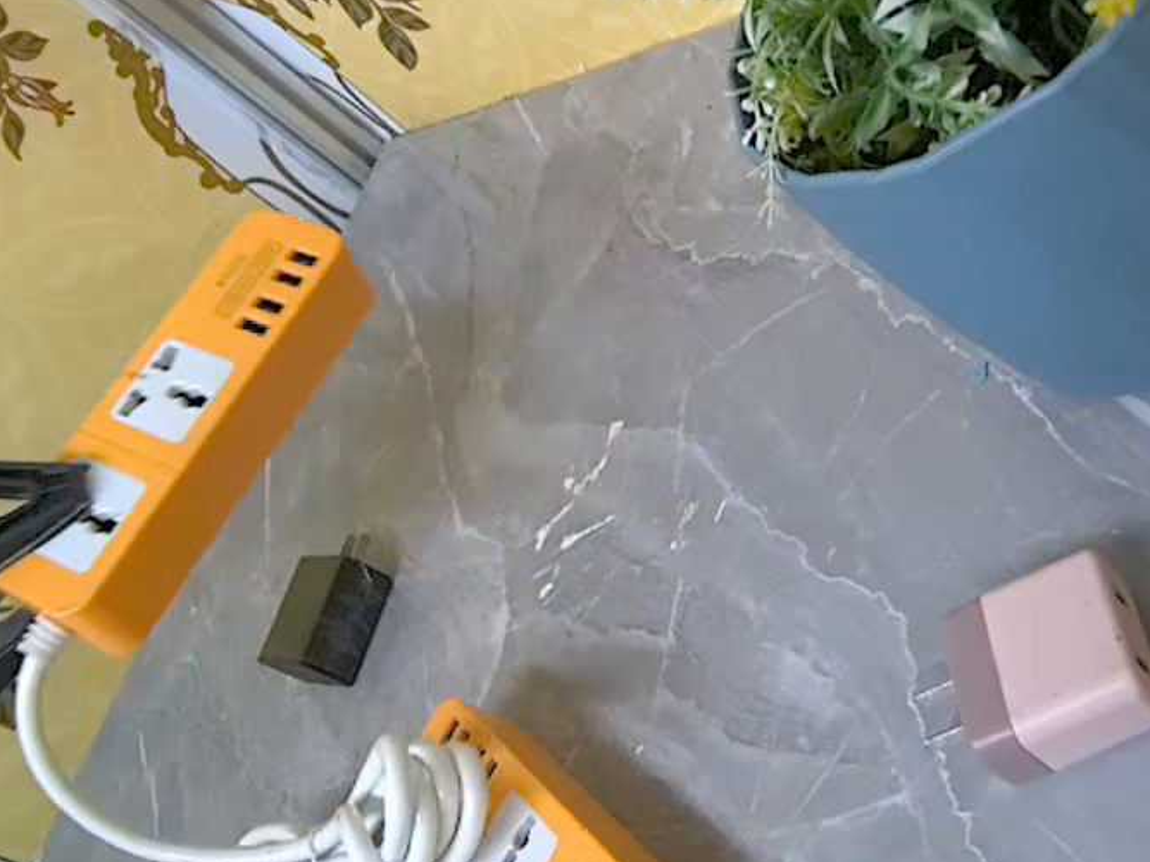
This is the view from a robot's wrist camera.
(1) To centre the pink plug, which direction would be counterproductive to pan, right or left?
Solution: left
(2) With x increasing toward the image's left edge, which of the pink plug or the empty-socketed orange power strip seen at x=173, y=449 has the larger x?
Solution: the empty-socketed orange power strip
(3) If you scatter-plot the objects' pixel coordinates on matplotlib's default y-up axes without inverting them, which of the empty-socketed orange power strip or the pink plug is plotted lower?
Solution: the empty-socketed orange power strip
